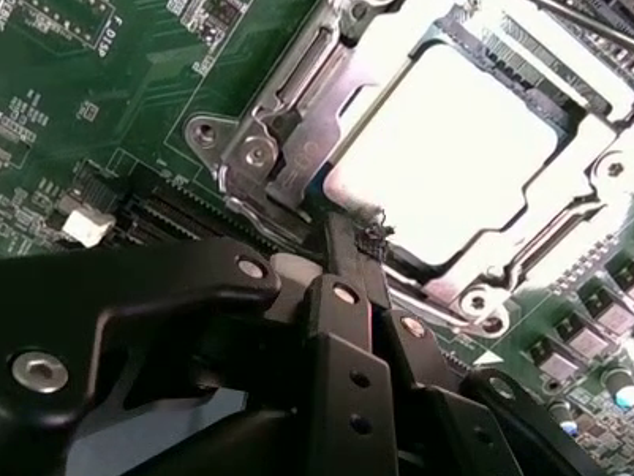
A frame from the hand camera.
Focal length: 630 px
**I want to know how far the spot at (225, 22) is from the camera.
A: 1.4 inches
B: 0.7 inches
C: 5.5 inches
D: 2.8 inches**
C

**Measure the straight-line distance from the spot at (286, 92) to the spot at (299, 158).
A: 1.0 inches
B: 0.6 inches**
B

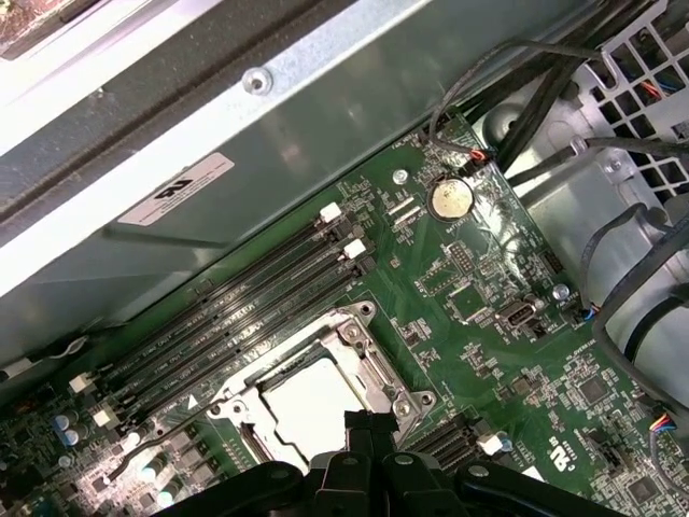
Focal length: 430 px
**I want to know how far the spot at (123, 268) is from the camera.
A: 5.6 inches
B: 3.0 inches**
A

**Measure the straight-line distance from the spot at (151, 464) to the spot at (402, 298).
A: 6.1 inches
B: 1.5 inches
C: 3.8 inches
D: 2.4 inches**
A

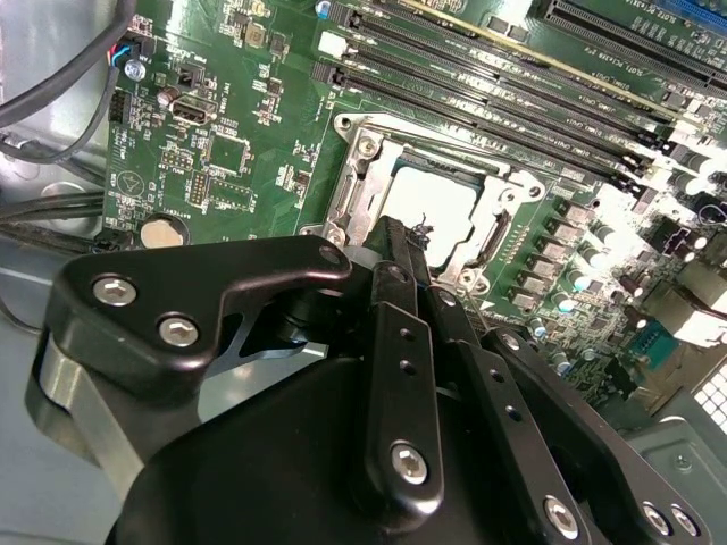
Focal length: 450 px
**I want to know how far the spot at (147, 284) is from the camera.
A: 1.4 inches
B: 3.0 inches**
B

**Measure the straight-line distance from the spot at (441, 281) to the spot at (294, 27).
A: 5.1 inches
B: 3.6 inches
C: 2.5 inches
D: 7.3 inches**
A

